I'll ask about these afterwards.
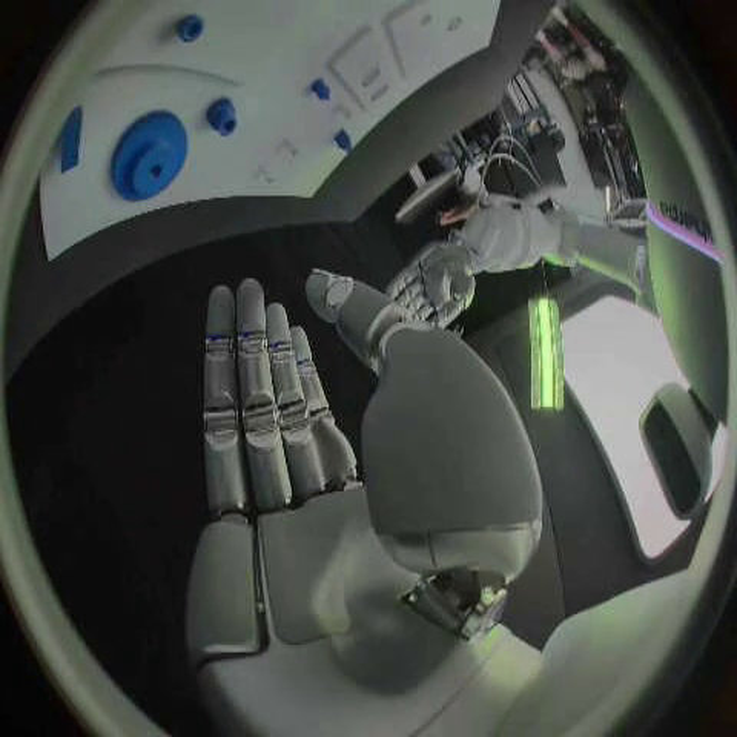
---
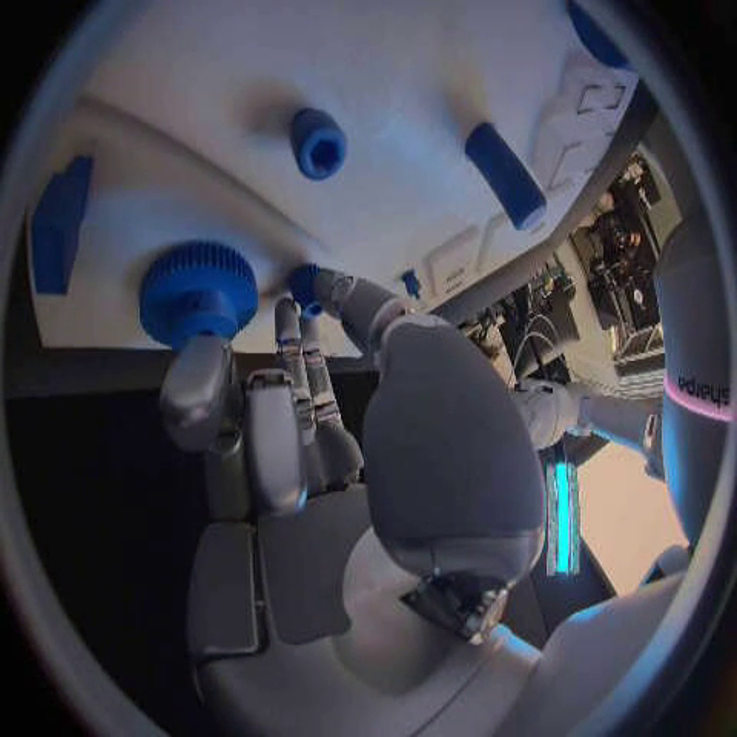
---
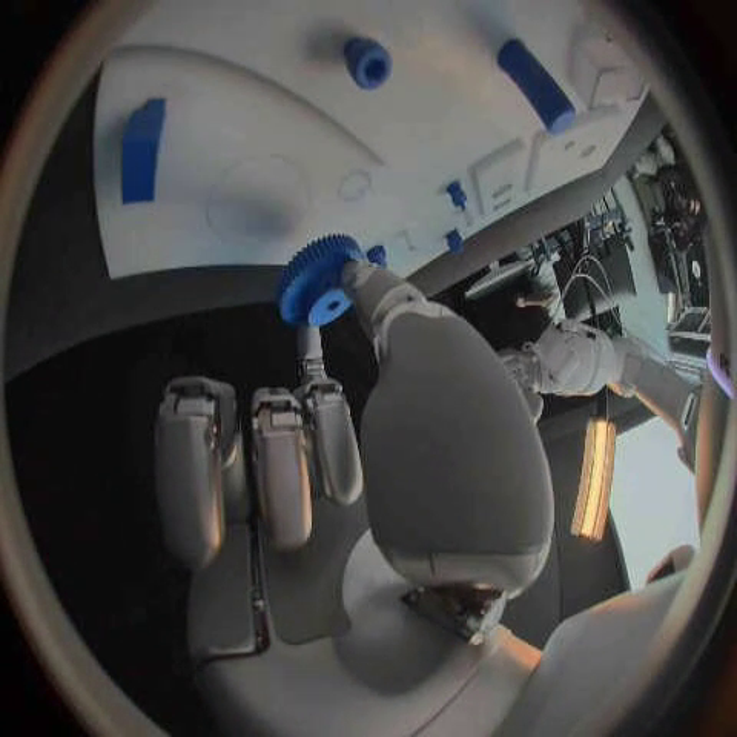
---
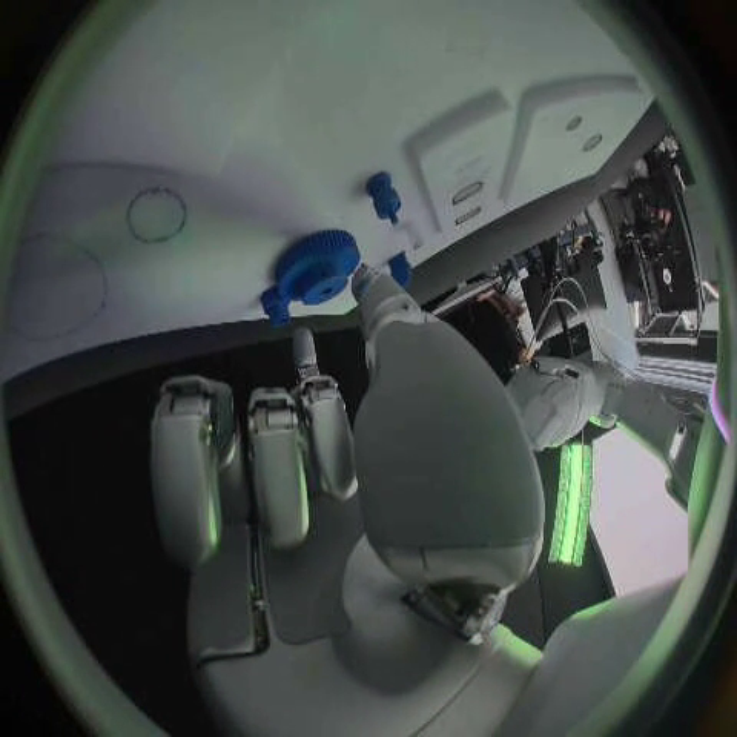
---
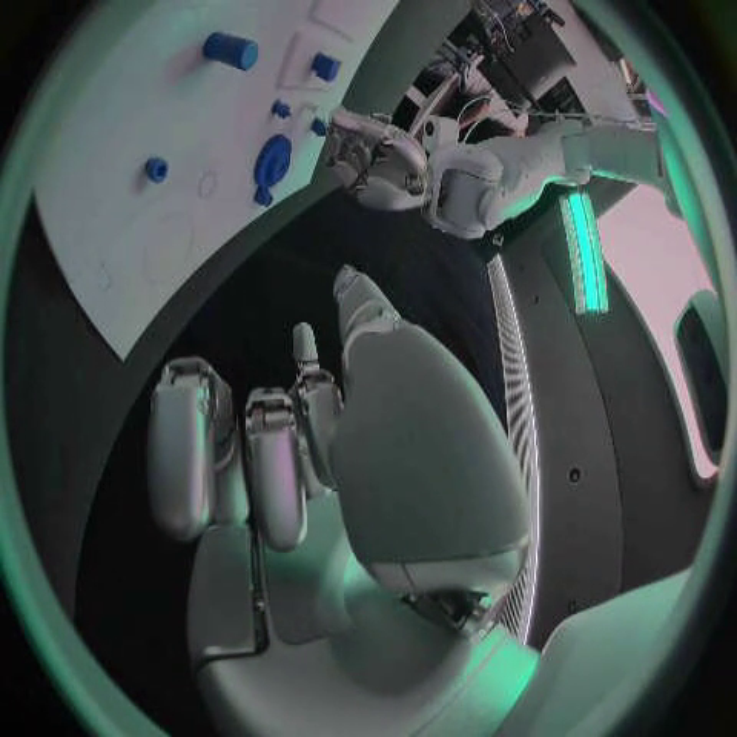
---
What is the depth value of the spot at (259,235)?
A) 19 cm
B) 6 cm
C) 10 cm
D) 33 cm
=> D
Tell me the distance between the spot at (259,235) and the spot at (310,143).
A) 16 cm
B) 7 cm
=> A
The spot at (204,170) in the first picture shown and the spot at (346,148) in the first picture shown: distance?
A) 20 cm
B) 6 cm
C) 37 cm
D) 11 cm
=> A
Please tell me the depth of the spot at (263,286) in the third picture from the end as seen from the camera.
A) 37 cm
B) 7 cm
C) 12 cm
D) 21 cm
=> D
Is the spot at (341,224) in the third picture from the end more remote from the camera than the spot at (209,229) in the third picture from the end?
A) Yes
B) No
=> A
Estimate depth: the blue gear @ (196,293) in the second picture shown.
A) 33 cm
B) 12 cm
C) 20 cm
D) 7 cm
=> D
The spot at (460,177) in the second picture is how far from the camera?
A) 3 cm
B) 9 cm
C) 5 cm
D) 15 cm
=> B
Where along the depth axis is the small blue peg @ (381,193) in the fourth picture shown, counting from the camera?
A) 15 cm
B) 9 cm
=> B
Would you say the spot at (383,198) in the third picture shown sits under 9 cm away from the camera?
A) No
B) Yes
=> A
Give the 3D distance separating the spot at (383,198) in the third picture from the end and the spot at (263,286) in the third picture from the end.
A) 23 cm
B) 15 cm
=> B
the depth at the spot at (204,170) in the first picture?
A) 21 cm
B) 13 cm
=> B
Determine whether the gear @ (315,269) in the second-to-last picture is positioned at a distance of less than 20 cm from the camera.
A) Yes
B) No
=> A
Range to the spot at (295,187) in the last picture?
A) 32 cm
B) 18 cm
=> A
